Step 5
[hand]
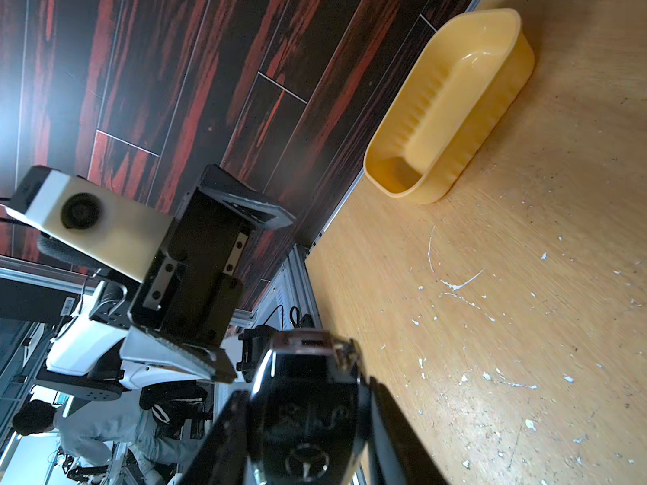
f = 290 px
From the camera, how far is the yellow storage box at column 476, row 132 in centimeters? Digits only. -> 39.1
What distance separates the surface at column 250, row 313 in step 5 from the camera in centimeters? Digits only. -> 90.4
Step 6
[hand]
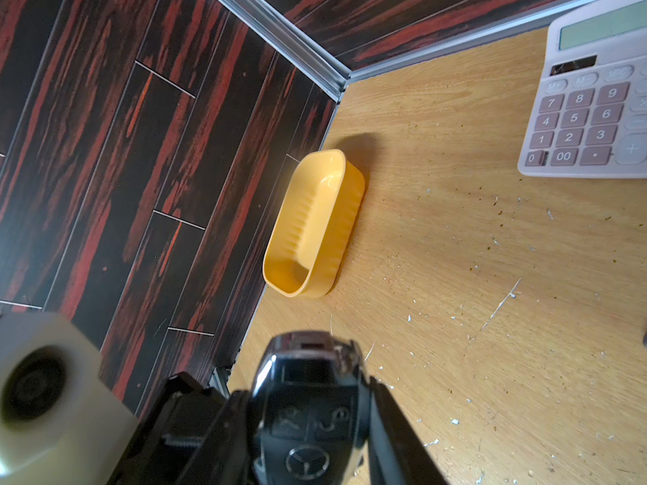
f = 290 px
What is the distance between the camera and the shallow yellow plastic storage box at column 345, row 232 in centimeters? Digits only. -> 48.6
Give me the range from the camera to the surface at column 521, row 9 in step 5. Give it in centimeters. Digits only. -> 42.2
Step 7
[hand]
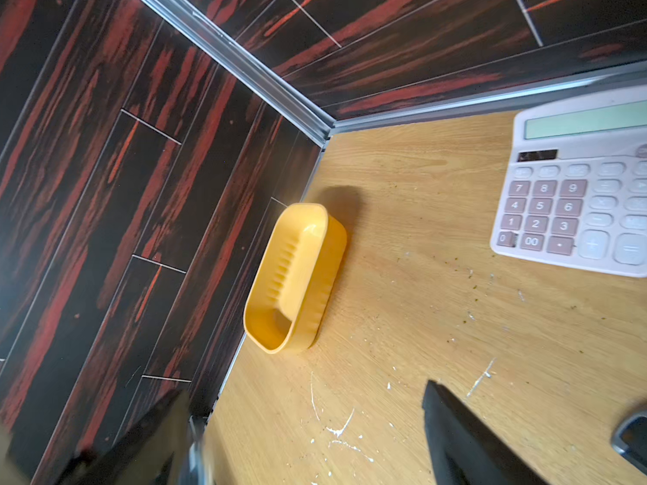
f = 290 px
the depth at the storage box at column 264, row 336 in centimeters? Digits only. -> 51.2
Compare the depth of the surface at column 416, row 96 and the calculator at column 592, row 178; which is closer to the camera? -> calculator at column 592, row 178
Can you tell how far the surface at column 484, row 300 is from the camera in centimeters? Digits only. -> 33.0
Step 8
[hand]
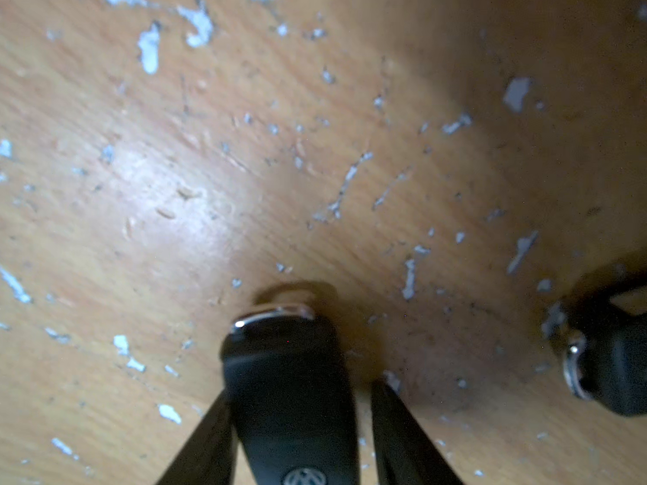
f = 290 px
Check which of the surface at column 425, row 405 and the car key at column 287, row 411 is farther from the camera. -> surface at column 425, row 405
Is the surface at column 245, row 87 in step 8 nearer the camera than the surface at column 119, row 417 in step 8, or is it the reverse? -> surface at column 245, row 87 in step 8
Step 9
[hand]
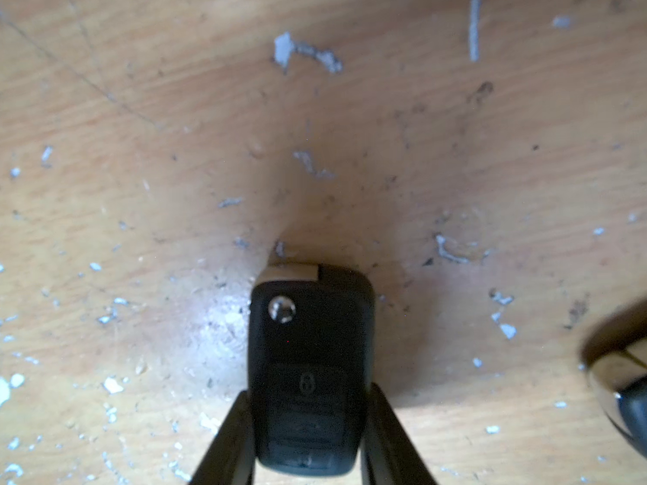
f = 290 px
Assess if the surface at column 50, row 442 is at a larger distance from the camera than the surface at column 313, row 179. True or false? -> true
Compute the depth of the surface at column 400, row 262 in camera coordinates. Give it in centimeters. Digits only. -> 8.3
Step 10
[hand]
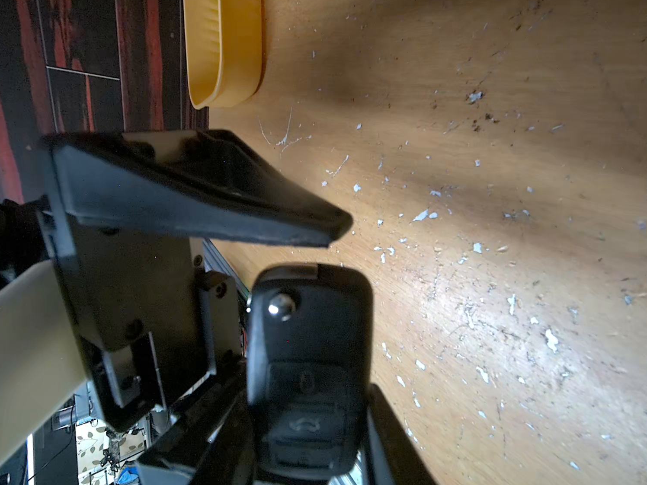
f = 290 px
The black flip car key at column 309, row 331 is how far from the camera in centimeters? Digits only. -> 7.3
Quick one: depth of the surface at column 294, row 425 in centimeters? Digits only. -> 7.8
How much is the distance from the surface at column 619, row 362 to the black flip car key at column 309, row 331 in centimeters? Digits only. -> 17.4
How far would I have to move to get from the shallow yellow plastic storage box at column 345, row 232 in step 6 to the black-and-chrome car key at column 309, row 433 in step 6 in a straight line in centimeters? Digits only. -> 41.2
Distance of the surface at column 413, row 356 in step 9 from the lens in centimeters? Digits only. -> 9.3
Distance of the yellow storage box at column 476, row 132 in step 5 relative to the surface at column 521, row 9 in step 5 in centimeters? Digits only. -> 18.9
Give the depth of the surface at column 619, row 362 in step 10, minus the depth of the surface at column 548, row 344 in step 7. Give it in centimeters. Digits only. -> -12.3
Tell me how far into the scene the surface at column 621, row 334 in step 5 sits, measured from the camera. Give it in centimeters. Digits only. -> 25.9
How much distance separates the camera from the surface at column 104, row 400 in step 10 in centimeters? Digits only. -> 10.6
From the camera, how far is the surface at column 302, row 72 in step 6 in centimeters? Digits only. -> 65.9
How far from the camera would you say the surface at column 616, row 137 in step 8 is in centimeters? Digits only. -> 7.4
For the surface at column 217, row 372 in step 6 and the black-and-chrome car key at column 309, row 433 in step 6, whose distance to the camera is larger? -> surface at column 217, row 372 in step 6
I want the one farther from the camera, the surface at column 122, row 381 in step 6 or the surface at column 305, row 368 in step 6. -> surface at column 122, row 381 in step 6
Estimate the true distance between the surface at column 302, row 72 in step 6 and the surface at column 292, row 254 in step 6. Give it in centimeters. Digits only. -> 39.6
